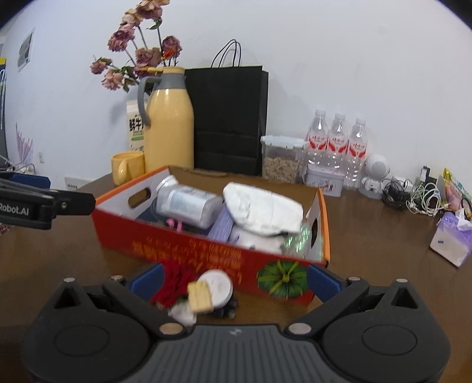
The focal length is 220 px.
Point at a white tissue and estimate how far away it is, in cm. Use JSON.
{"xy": [262, 211], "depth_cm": 27.9}
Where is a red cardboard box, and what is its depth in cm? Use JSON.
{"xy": [254, 272], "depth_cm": 22.4}
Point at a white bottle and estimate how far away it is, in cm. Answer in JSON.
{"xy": [336, 148], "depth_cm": 57.1}
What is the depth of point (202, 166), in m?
0.655
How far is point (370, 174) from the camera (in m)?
0.567
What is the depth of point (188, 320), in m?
0.198
